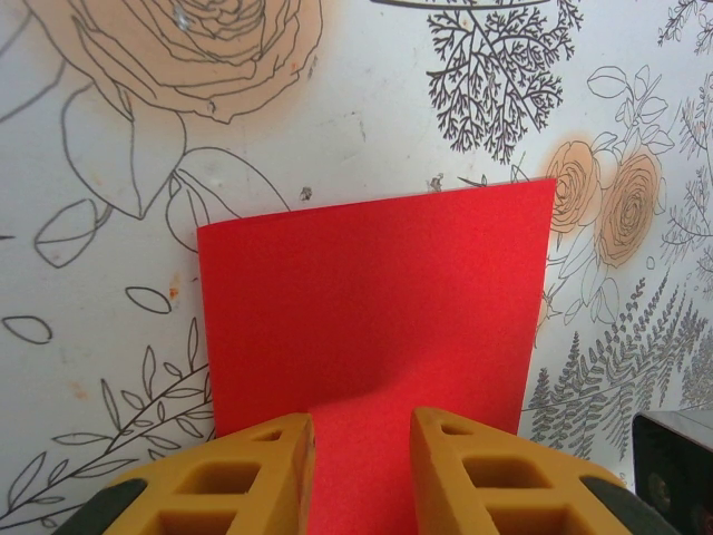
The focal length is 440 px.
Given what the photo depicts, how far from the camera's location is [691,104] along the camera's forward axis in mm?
152

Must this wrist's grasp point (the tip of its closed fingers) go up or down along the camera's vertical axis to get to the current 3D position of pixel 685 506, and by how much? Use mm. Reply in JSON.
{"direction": "down", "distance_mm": 31}

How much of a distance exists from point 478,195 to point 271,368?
0.199 ft

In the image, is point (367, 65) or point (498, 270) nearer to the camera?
point (367, 65)

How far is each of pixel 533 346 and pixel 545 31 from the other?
3.47 inches

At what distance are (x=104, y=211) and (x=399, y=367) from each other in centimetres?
7.0

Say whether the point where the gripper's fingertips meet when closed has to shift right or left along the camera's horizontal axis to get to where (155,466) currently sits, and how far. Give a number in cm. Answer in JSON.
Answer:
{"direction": "left", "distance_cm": 3.3}

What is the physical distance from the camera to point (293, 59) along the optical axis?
2.76 inches

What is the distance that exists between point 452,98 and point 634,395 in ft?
0.599

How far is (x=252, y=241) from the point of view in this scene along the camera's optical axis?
2.92 inches

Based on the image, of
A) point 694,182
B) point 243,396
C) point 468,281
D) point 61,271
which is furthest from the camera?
point 694,182

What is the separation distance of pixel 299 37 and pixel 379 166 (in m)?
0.027

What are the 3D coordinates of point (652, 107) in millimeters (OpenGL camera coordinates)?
(95, 51, -138)

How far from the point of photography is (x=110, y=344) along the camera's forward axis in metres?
0.067

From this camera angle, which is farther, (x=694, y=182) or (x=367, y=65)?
(x=694, y=182)

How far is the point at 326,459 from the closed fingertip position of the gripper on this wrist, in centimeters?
1.3

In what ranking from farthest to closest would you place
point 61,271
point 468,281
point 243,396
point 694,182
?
point 694,182 > point 468,281 > point 243,396 > point 61,271

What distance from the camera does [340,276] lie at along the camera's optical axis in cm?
8.6

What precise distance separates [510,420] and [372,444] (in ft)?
0.188

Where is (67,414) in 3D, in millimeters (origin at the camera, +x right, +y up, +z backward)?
(-43, -22, -66)

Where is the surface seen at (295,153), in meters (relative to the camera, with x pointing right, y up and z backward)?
(-0.010, 0.020, -0.075)

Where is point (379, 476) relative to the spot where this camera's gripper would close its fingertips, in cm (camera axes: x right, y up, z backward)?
(0.5, -1.9, -1.9)

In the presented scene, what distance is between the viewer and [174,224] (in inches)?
2.64

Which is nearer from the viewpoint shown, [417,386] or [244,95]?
[244,95]

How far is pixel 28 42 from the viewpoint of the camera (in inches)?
2.04

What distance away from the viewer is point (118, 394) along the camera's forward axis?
2.73 inches

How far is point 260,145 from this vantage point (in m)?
0.071
